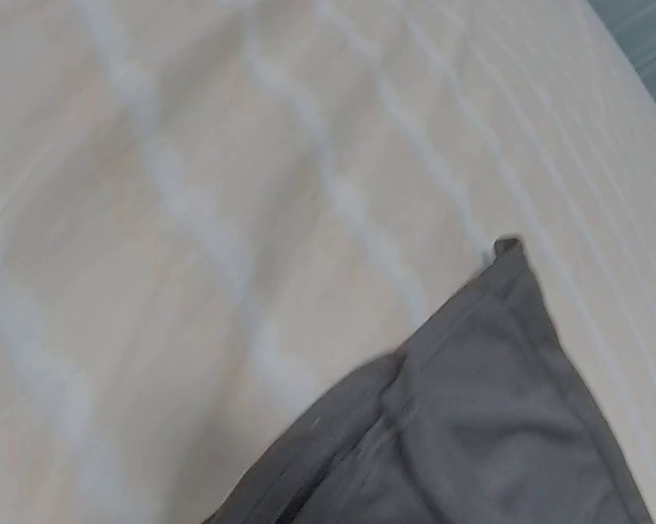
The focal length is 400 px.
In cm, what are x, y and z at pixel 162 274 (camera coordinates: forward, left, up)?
(14.5, 6.0, -0.3)

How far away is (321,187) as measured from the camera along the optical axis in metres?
0.200

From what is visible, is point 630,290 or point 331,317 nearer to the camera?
point 331,317

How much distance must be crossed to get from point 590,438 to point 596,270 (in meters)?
0.164

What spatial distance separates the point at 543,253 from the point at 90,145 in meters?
0.283

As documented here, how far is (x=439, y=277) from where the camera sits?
211 mm

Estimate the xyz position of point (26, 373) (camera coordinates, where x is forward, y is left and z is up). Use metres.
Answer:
(0.112, 0.097, -0.029)

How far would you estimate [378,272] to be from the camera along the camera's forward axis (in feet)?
0.635

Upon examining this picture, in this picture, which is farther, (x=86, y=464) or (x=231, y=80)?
(x=231, y=80)

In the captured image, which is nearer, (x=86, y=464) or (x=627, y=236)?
(x=86, y=464)

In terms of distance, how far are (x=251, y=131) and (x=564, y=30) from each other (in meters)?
0.695

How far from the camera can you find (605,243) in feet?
1.135

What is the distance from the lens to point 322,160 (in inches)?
8.05

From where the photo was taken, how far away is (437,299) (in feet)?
0.670

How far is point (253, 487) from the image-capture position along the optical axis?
4.72 inches

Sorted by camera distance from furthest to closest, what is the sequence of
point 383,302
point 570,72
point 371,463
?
point 570,72 → point 383,302 → point 371,463

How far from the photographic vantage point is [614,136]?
507 mm

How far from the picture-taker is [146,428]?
119mm

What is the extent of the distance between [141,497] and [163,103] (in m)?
0.155

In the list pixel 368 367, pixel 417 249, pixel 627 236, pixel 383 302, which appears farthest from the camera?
pixel 627 236

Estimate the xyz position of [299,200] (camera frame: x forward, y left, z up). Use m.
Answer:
(0.189, 0.013, 0.028)

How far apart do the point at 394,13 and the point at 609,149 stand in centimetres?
35.9

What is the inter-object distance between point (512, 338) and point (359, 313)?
96mm
